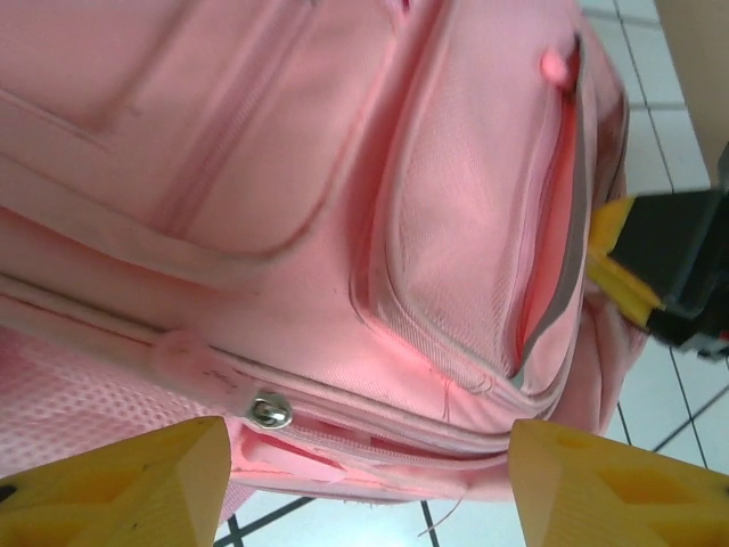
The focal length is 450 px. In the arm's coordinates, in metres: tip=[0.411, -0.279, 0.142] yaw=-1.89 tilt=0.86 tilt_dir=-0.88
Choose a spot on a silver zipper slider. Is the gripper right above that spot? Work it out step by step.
Silver zipper slider: at (270, 409)
Where the gripper would land: (288, 425)
Gap right in the image ≈ -0.007 m
Gap up in the image ≈ 0.004 m
Image right, in the arm's axes = (cos(yaw), sin(yaw)) = (cos(-1.89), sin(-1.89)) = (-0.314, -0.949)
Image up, in the arm's axes = (-sin(yaw), cos(yaw)) = (0.949, -0.314)
Move = gap right · image right + gap up · image up = -0.007 · (-0.314, -0.949) + 0.004 · (0.949, -0.314) = (0.006, 0.005) m
New position = tip + move = (0.411, -0.279) + (0.006, 0.005) = (0.417, -0.274) m
Length of the move = √(0.006² + 0.005²) = 0.008 m
Lined up (within 0.02 m)? 0.008 < 0.02, so yes
